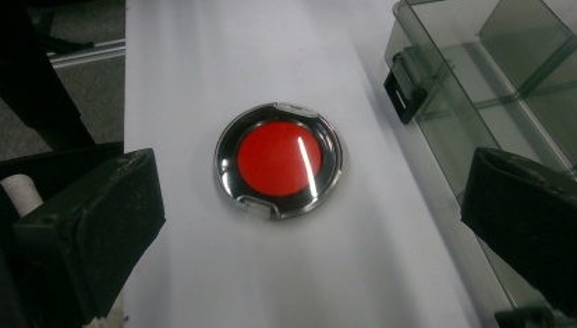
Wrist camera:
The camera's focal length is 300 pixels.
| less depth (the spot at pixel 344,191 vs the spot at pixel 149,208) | The spot at pixel 149,208. |
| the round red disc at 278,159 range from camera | 5.8 in. |
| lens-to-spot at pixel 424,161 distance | 6.0 in. |
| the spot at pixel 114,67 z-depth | 44.9 in. |
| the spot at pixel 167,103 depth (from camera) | 6.8 in. |
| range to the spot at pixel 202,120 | 6.6 in. |
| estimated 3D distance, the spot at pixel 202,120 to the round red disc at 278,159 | 2.0 in. |
